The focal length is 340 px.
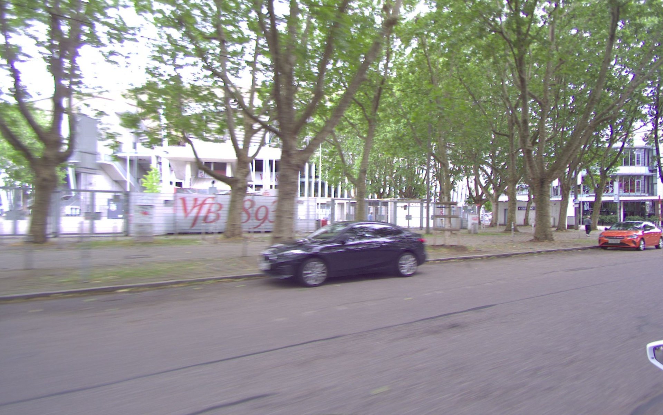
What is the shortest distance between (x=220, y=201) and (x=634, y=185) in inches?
2775

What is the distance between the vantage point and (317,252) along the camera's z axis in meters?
7.63

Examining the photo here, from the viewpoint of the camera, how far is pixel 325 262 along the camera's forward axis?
7.68m

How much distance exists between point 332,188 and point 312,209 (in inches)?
2009

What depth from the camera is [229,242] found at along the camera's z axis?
591 inches

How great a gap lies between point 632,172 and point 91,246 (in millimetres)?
77536

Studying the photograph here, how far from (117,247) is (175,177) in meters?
69.5

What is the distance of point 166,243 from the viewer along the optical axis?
13.9m

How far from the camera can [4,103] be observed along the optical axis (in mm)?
16299

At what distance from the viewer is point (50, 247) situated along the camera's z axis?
40.4 ft

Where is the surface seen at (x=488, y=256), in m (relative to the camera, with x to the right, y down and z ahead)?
(5.93, 1.71, 13.11)

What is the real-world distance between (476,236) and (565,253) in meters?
6.91

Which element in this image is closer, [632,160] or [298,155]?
[298,155]

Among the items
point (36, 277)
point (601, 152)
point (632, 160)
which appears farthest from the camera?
point (632, 160)

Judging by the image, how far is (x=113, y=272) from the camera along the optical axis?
27.3 feet

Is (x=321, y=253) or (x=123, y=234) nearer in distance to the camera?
(x=321, y=253)

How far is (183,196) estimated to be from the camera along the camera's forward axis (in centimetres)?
2169

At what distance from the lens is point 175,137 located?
70.0ft

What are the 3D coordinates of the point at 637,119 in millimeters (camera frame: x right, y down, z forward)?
(32770, -9396, 36729)

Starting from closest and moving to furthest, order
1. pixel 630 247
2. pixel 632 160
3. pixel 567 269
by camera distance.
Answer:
pixel 567 269 < pixel 630 247 < pixel 632 160

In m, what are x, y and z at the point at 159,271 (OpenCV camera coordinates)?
(-4.37, 1.47, 8.48)

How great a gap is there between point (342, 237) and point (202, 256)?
556cm

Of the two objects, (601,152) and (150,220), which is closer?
(150,220)
